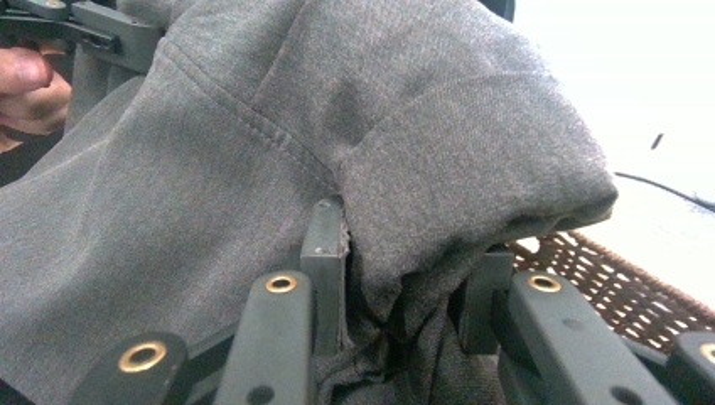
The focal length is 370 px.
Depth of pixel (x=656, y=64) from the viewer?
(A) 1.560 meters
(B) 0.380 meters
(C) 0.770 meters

A

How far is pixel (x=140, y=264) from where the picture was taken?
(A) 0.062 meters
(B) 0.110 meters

B

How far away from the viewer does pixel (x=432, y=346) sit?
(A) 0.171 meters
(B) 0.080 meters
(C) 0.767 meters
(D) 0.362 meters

B

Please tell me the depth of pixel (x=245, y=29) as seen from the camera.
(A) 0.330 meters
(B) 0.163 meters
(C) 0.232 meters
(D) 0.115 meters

D

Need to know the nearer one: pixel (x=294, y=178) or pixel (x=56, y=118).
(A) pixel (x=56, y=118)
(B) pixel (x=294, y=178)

B

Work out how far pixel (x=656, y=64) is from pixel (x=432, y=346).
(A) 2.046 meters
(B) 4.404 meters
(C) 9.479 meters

A

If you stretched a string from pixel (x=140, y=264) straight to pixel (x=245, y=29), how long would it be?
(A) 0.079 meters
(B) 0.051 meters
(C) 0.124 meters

A

